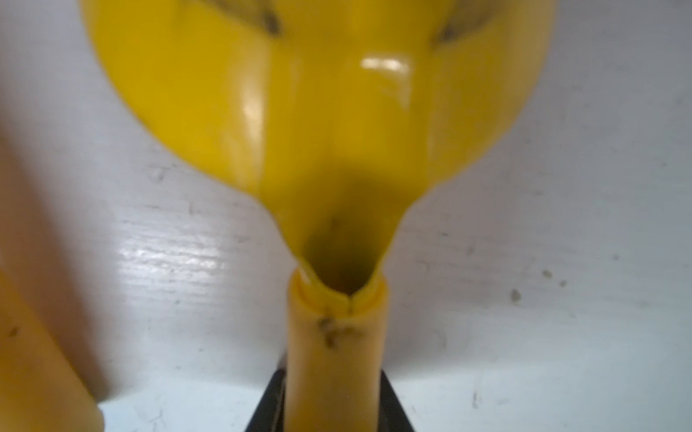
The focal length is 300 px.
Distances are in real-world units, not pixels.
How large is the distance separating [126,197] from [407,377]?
0.095m

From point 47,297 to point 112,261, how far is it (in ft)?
0.061

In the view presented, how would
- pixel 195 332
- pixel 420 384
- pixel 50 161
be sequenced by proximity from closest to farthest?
pixel 50 161, pixel 195 332, pixel 420 384

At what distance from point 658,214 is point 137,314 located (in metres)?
0.142

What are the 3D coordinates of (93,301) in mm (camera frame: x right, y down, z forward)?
(-64, 20, 70)

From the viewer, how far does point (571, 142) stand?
0.248 ft

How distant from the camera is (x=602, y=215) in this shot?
8.5 cm

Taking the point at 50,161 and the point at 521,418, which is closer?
the point at 50,161

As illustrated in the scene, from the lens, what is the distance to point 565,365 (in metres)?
0.107

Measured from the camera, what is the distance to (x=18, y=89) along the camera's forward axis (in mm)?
51

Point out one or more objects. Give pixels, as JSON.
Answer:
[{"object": "yellow shovel", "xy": [313, 89]}]

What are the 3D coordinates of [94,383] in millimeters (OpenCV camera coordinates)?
(-74, 46, 81)

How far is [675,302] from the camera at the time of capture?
10.2 centimetres

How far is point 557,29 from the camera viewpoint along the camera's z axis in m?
0.066

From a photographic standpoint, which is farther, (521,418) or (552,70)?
(521,418)

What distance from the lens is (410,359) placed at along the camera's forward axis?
9.8 centimetres

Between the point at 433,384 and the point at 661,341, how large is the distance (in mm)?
78

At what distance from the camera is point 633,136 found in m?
0.077
